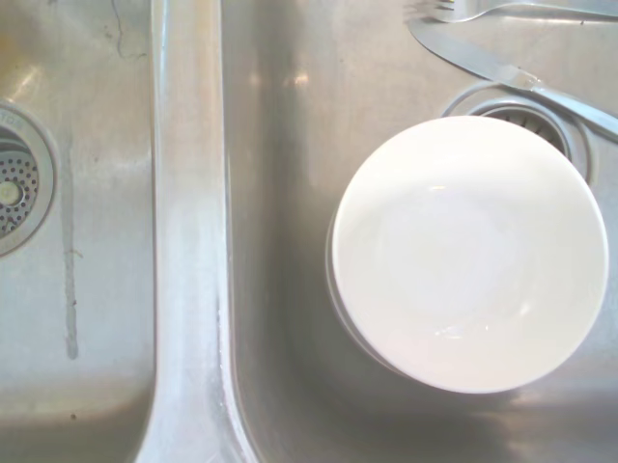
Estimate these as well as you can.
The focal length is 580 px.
Between the white bowl at pixel <468, 253> and the basin divider at pixel <188, 242>, the greater distance from the camera belongs to the white bowl.
Between pixel <350, 281> and pixel <302, 39>, the greater distance from the camera belongs to pixel <302, 39>.
Between pixel <170, 105> and pixel <77, 149>, the greater distance from the camera belongs to pixel <77, 149>.
Along the camera's viewing axis, pixel <43, 152> is 436 millimetres out.
Seen from the camera, pixel <119, 40> lies at a depth of 440 millimetres.
Taking depth into account, pixel <119, 40> and pixel <77, 149> are 88 millimetres apart.
